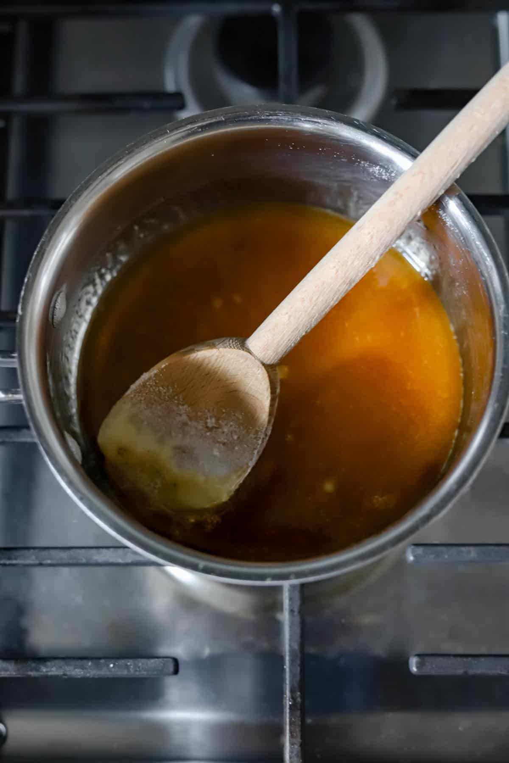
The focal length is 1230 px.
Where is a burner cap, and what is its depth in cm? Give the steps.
Position in the image: (254, 62)
Edge pixels: (166, 60), (387, 66)
Apparent span = sqrt((387 - 166)^2 + (66 - 60)^2) = 221 px
Physical span: about 10.0 cm
Distance = focal length * physical span / apparent span = 1230 * 10.0 / 221 = 55.7 cm
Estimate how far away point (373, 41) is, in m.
0.557
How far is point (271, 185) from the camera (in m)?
0.509
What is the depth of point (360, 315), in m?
0.507
